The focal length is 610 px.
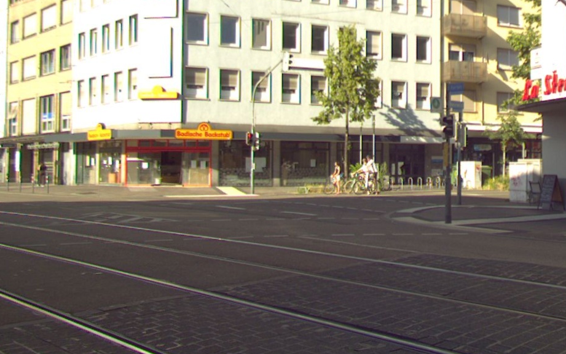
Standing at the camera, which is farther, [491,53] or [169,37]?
[491,53]

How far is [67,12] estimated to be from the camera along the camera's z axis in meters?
45.3

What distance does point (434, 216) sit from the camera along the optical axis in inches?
709

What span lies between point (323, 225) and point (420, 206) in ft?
27.2

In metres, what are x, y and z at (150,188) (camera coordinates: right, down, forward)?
(-7.44, 0.59, 37.40)

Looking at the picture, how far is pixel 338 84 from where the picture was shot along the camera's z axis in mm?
34772

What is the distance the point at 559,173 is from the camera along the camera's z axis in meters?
18.2

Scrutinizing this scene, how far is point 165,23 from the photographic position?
35802 mm

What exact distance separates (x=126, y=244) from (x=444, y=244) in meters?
5.74

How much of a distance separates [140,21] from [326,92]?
36.9 ft

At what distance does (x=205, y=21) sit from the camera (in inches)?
1423

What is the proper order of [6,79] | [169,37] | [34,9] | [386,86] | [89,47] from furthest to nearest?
1. [6,79]
2. [34,9]
3. [89,47]
4. [386,86]
5. [169,37]

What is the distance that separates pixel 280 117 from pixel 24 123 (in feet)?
80.2

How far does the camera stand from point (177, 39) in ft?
117

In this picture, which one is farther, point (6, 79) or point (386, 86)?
point (6, 79)

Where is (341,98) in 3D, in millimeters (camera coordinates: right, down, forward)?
(3242, -4215, 33477)

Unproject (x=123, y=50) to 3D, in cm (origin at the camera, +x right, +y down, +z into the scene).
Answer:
(-912, -724, 3801)

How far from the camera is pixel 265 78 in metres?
37.0

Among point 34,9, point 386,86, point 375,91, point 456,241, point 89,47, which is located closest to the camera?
point 456,241

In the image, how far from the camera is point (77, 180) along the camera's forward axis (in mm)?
43407

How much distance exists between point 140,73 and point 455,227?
83.2 feet

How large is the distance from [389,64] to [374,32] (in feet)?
7.25

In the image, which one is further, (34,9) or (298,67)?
(34,9)
